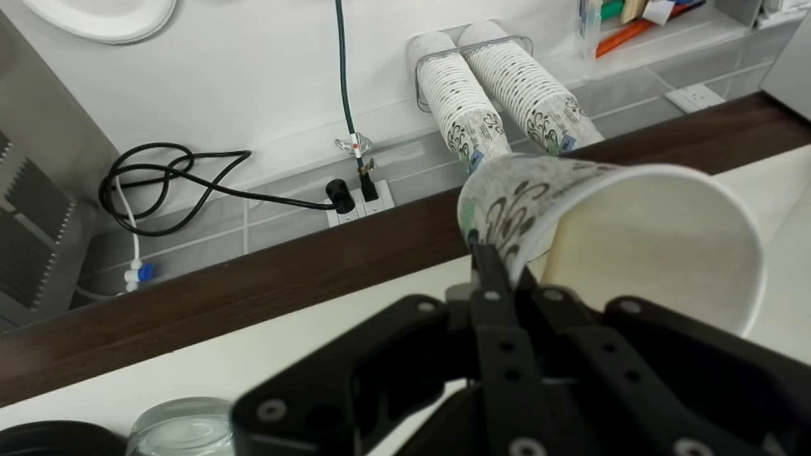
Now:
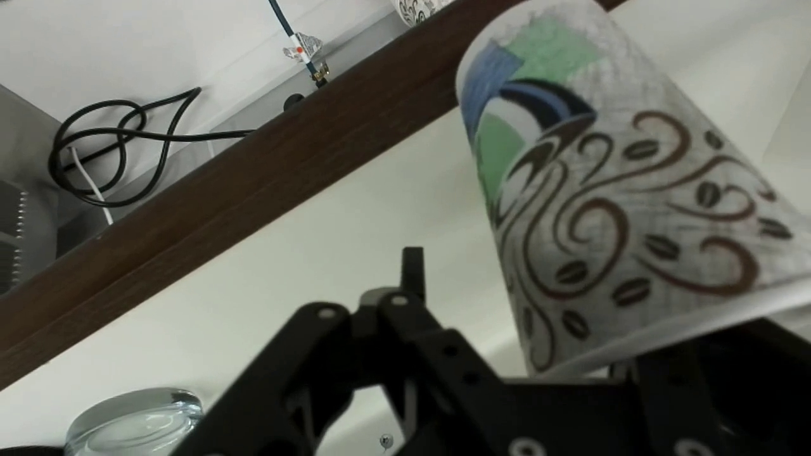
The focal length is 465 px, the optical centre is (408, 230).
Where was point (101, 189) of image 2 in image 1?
[136, 216]
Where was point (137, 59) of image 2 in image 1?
[206, 115]
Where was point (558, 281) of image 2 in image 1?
moved
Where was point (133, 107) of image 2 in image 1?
[186, 153]
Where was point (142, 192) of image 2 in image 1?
[173, 228]
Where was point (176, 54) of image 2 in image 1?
[239, 120]
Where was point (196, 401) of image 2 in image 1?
hidden
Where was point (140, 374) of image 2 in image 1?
[211, 385]
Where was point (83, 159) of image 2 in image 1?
[124, 185]
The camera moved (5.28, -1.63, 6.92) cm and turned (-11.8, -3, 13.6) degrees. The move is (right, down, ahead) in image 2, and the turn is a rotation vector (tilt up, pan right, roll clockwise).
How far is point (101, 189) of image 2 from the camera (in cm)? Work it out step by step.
Match in image 1: (136, 216)
Lens distortion: small
Without the rotation = (136, 216) rotated by (11.8, 3, -13.6) degrees = (157, 182)
Shift in x = 157 − 101 = 56 px
Pixels from centre = 157 − 408 = -251 px
Depth = (focal length × move right − pixels from centre × move ahead) / shift = (465 × 5.28 − (-251) × 6.92) / 56 = (2455.2 − (-1736.92)) / 56 = 4192.12 / 56 = 74.9 cm
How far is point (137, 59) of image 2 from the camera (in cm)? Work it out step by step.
Match in image 1: (206, 115)
Lens distortion: small
Without the rotation = (206, 115) rotated by (11.8, 3, -13.6) degrees = (189, 63)
Shift in x = 189 − 137 = 52 px
Pixels from centre = 189 − 408 = -219 px
Depth = (focal length × move right − pixels from centre × move ahead) / shift = (465 × 5.28 − (-219) × 6.92) / 52 = (2455.2 − (-1515.48)) / 52 = 3970.68 / 52 = 76.4 cm
